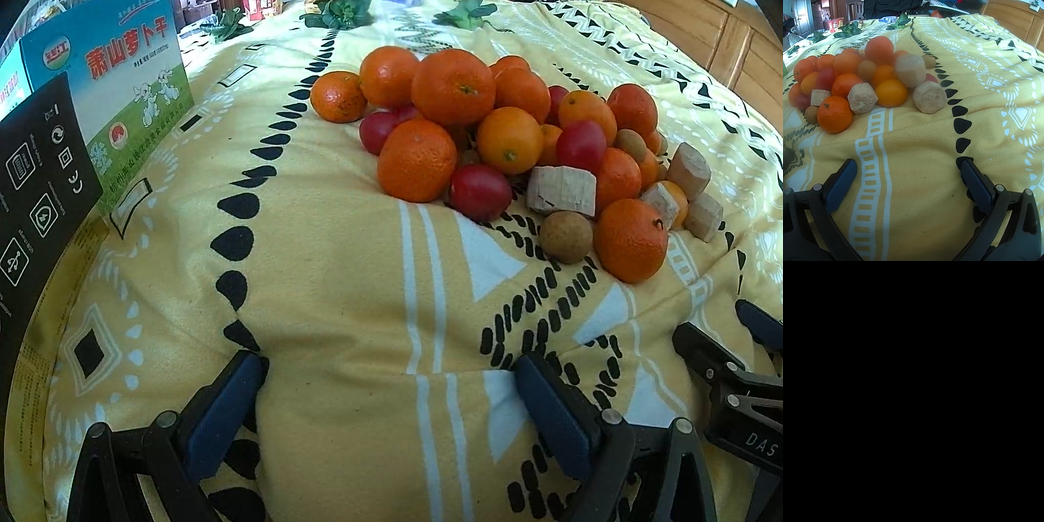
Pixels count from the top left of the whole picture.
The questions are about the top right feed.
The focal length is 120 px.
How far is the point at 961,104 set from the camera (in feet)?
0.410

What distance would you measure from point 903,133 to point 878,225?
76 mm

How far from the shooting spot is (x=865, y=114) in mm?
127

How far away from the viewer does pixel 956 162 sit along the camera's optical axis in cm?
9.9

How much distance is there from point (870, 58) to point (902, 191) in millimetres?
151

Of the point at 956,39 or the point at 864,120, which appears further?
the point at 956,39

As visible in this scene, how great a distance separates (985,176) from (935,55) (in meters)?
0.233

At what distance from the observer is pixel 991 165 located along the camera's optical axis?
0.295 ft

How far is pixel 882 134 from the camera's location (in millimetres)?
103

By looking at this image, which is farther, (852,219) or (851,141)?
(851,141)

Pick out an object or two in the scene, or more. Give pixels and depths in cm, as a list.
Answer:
- yellow-orange kumquat (891, 93): 12.7 cm

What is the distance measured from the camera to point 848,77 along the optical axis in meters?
0.120

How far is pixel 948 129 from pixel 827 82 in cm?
14.9

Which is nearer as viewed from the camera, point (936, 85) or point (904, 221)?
point (904, 221)

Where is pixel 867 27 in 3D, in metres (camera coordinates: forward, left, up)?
(0.516, 0.271, 0.631)

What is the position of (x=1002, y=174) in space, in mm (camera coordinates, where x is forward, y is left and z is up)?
(82, -78, -38)

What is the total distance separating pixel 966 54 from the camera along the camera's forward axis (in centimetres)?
24.9

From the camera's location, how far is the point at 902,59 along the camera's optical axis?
0.117 meters
